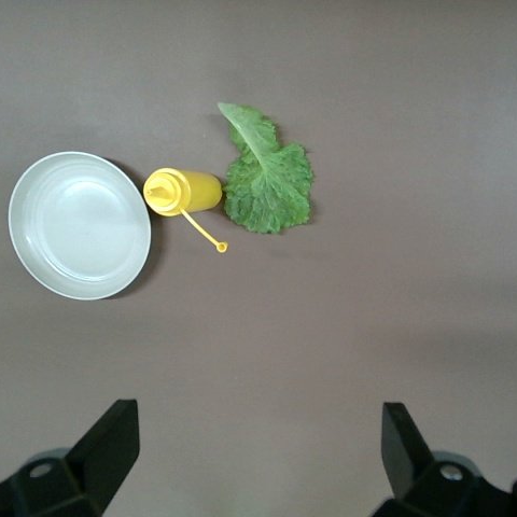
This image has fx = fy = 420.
If you want to line up with the bottle at (182, 192), is it a left or a right move? It's left for the bottle at (182, 192).
How far away from the fingertips is the lettuce at (264, 179), in inches? Round it. approx 15 inches
gripper pushed 20 inches where it points... still short of the bottle at (182, 192)? Answer yes or no. no
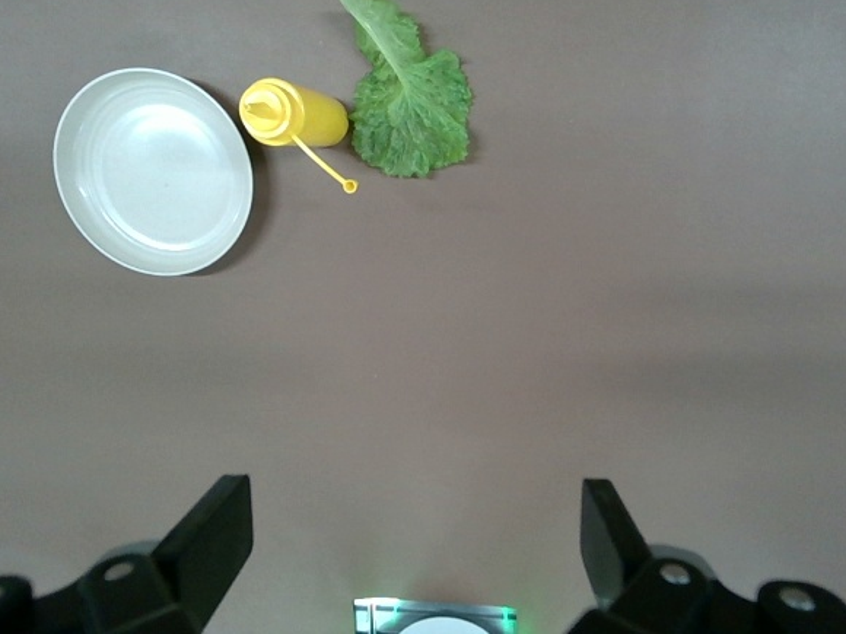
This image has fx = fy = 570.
If you want to line up with the lettuce at (413, 94), is it a left or a right move? It's left for the lettuce at (413, 94).
gripper pushed 20 inches where it points... still short of the lettuce at (413, 94)? Answer yes or no. no
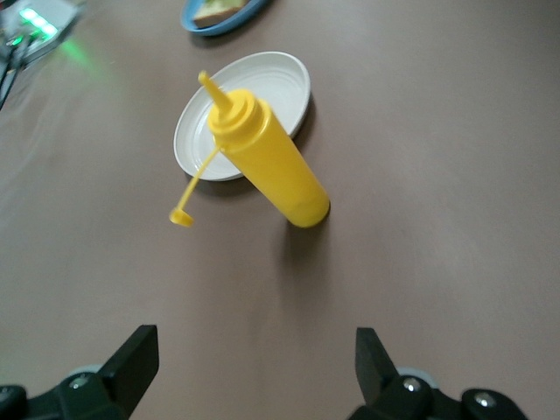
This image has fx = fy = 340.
gripper pushed 5 inches where it points... still short of the yellow bottle at (267, 162)? Answer yes or no. no
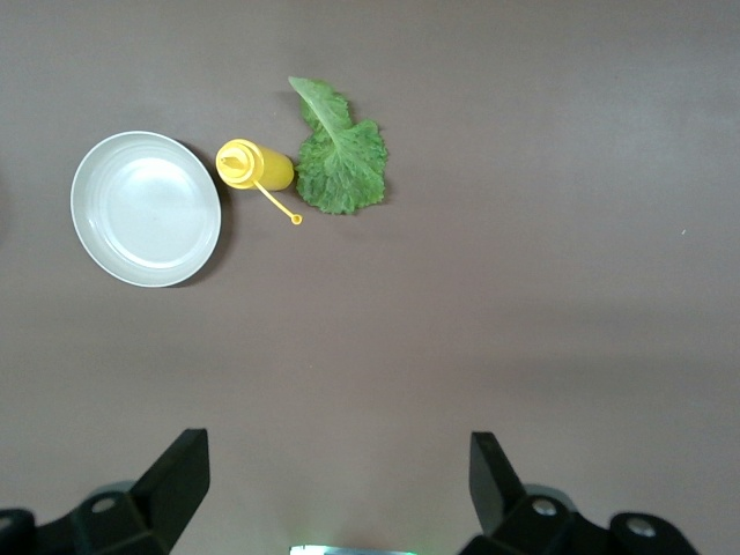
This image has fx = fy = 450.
gripper pushed 20 inches where it points... still short of the green lettuce leaf at (338, 155)? Answer yes or no. no
